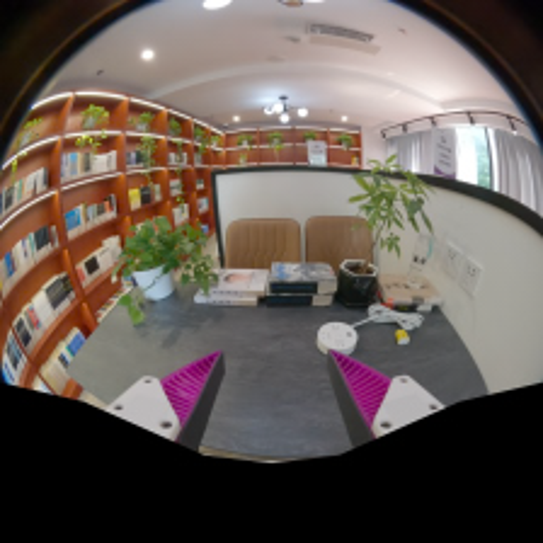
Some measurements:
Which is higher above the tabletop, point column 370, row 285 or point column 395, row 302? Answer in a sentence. It's point column 370, row 285.
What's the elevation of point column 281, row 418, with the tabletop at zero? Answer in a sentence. Its height is 0 centimetres.
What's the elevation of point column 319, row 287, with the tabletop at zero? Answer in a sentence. It's 7 centimetres up.
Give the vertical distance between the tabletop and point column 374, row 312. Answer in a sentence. It's 2 centimetres up.
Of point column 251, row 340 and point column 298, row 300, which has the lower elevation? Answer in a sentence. Point column 251, row 340 is lower.
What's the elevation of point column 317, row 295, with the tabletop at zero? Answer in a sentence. It's 4 centimetres up.
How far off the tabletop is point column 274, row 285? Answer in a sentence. It's 8 centimetres up.
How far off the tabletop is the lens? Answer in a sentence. The camera is at 39 centimetres.
